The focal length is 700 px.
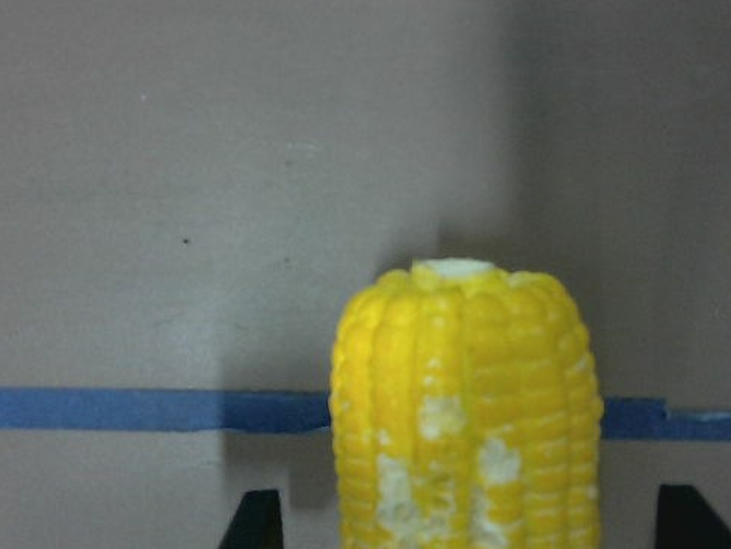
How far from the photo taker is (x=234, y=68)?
0.517 ft

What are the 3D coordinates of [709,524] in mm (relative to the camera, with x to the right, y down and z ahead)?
(63, 46, 126)

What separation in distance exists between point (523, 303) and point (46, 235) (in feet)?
0.363

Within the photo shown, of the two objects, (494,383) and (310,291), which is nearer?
(494,383)

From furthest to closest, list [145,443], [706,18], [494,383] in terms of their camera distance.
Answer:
[145,443] > [706,18] > [494,383]

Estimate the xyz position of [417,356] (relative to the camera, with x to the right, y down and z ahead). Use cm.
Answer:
(0.9, 1.3, 11.5)

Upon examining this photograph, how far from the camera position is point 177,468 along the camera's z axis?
0.554 ft

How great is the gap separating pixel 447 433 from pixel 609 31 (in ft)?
0.317

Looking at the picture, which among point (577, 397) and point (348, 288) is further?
point (348, 288)

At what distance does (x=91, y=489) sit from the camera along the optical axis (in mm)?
171

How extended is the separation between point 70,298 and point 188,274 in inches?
1.10

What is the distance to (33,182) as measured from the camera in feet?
0.537

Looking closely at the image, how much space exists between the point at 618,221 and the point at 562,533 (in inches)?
2.80

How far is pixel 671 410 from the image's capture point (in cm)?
15.8

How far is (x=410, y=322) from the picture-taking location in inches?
4.67

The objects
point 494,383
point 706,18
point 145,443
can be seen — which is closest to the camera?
point 494,383

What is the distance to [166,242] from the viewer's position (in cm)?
16.3

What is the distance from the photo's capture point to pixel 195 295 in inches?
6.45

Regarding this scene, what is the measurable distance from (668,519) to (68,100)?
15.6 centimetres

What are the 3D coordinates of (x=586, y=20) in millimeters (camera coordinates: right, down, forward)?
(49, -56, 151)

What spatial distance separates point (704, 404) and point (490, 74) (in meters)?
0.090

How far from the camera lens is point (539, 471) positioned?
0.376 feet

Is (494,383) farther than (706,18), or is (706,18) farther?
(706,18)
